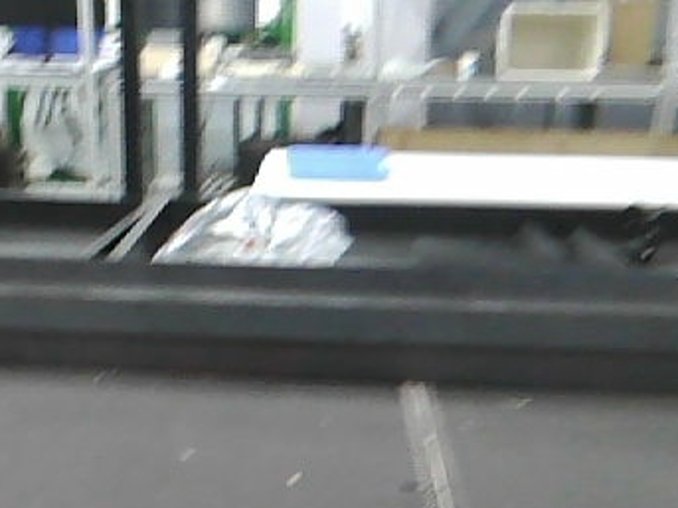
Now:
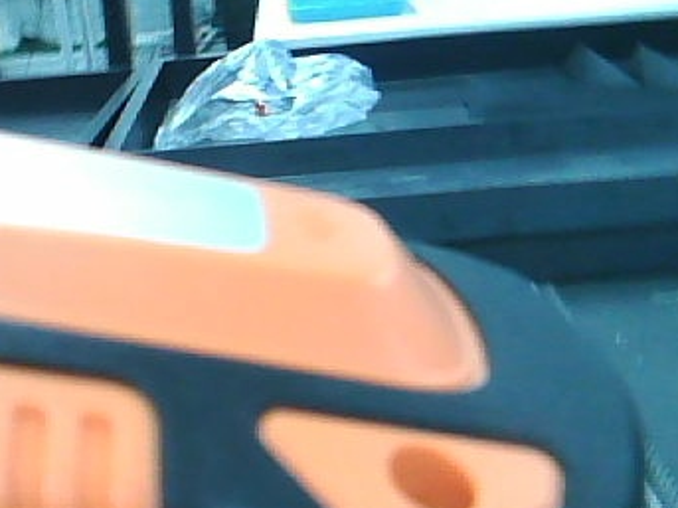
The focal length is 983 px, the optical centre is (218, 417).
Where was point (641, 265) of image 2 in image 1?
[498, 379]
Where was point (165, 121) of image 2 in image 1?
[165, 243]
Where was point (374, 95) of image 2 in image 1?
[344, 242]
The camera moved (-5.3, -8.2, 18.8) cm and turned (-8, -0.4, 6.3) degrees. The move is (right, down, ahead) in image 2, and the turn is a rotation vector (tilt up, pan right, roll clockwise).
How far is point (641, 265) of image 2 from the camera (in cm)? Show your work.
Same point in image 1: (498, 379)
Lens distortion: small
Corrected for the turn = (498, 379) rotated by (8, 0.4, -6.3) degrees = (497, 208)
Shift in x = 497 - 641 = -144 px
Pixels from centre = 497 - 218 = 279 px
Depth = (focal length * move right - pixels from centre * move ahead) / shift = (983 * (-5.3) - 279 * 18.8) / (-144) = (-5209.9 - 5245.2) / (-144) = -10455.1 / (-144) = 72.6 cm
